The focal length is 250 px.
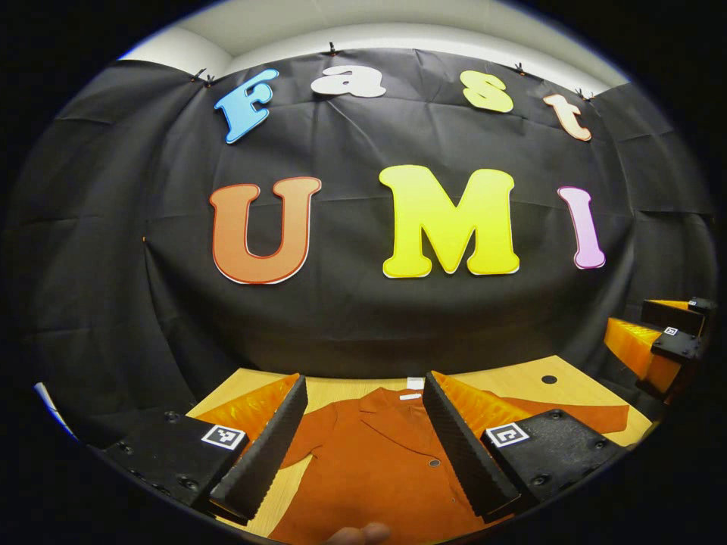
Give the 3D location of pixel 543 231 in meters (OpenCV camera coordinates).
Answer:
(0.512, -0.138, 0.545)

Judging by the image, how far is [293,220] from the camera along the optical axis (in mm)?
559

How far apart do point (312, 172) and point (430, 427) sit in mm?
735

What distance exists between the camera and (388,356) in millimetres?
583

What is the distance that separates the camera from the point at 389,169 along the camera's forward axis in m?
0.558

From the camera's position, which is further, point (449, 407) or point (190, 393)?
point (190, 393)

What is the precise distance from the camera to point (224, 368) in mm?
638

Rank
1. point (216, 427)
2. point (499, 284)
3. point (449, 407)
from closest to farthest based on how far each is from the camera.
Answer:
point (216, 427) < point (449, 407) < point (499, 284)

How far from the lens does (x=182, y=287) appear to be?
56.9 centimetres

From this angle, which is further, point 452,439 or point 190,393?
point 190,393

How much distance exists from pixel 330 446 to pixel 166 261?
703 millimetres

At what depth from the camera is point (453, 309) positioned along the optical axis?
0.534 metres

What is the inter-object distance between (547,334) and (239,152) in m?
1.118

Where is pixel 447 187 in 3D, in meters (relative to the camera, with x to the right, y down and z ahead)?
(0.215, -0.250, 0.561)

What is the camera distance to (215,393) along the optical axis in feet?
1.630

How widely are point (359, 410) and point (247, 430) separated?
500mm

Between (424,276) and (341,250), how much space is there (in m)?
0.203

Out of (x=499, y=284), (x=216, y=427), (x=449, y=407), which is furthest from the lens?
(x=499, y=284)

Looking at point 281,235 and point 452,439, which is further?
point 281,235

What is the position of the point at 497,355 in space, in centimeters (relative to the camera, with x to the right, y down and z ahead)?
(38.4, 26.8, 57.9)

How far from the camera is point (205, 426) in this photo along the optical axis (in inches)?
2.35

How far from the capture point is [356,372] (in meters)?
0.608

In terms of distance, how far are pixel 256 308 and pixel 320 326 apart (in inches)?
6.89
